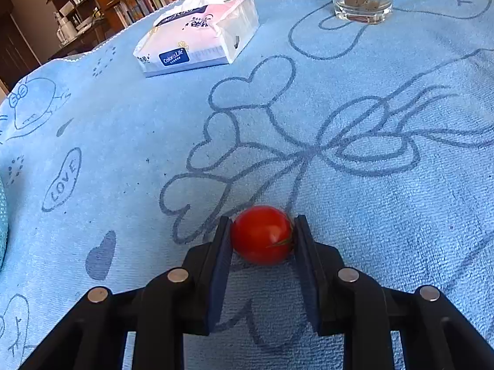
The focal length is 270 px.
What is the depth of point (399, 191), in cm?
12.2
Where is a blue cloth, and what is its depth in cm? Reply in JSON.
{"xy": [442, 143], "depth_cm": 12.9}
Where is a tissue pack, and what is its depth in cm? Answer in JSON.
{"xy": [203, 36], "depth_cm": 23.2}
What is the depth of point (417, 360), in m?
0.05
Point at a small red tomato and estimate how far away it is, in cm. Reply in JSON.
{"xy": [261, 233], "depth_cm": 10.6}
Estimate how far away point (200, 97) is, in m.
0.23
